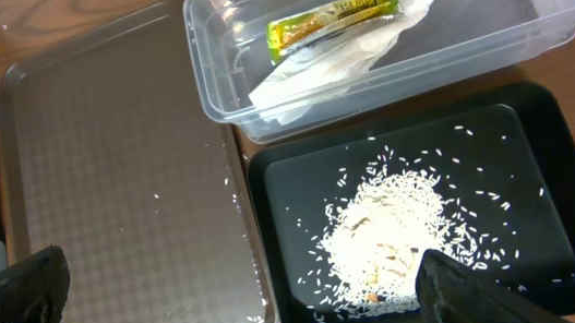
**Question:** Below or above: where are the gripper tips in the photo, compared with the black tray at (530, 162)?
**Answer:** below

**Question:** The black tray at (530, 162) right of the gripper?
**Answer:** yes

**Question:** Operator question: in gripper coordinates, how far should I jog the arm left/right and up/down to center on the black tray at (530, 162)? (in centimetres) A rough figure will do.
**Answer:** 27 centimetres to the right, then 7 centimetres down

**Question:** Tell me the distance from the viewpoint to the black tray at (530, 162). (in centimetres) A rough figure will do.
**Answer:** ~32 centimetres

